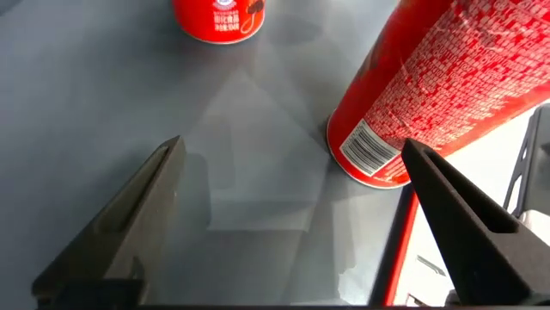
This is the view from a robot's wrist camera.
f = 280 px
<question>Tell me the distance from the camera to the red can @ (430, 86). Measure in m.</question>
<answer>0.10 meters</answer>
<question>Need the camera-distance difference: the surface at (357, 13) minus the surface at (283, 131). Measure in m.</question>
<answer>0.05 meters</answer>
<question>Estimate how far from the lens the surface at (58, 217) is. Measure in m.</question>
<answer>0.14 meters</answer>
